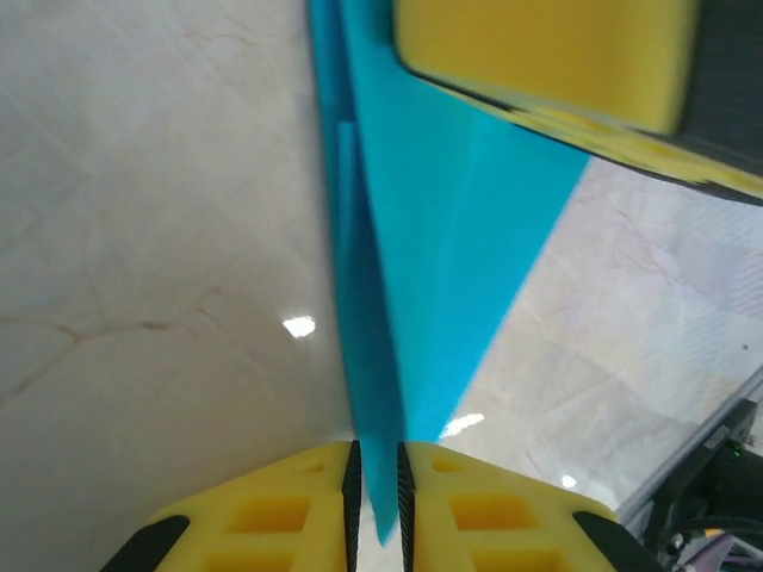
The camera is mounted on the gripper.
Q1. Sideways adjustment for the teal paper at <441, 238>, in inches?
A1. Roughly 0.5 in to the right for the teal paper at <441, 238>.

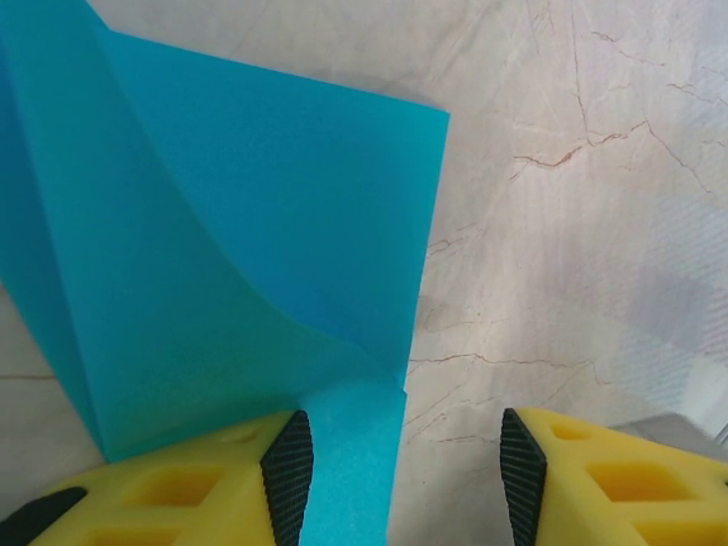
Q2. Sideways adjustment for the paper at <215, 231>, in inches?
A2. Roughly 1.0 in to the left for the paper at <215, 231>.

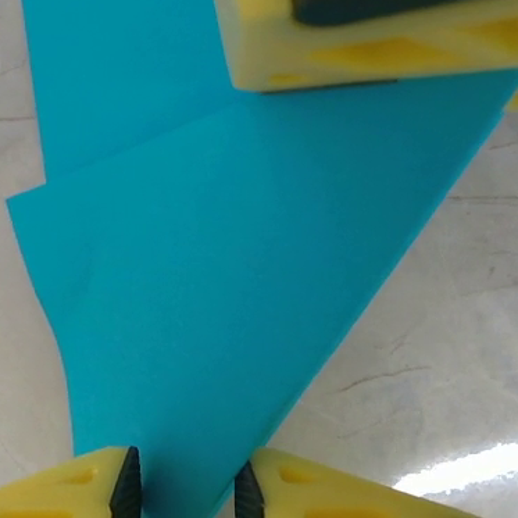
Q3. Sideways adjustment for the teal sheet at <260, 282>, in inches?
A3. Roughly 0.5 in to the right for the teal sheet at <260, 282>.

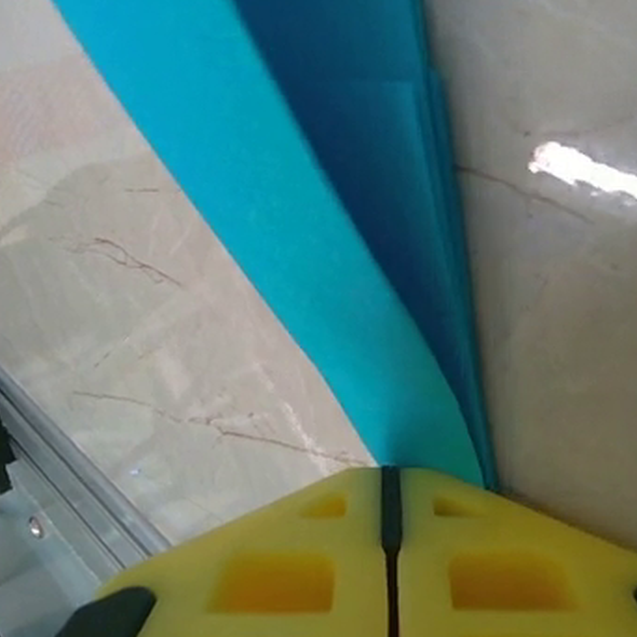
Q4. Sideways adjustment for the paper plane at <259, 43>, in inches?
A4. Roughly 0.6 in to the left for the paper plane at <259, 43>.

